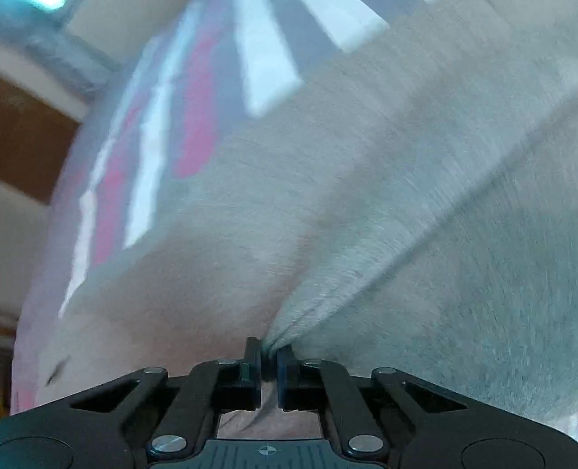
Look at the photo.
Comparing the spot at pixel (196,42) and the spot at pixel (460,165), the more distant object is the spot at pixel (196,42).
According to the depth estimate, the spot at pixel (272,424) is 0.139 metres from the camera.
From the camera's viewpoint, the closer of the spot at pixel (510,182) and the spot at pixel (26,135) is the spot at pixel (510,182).
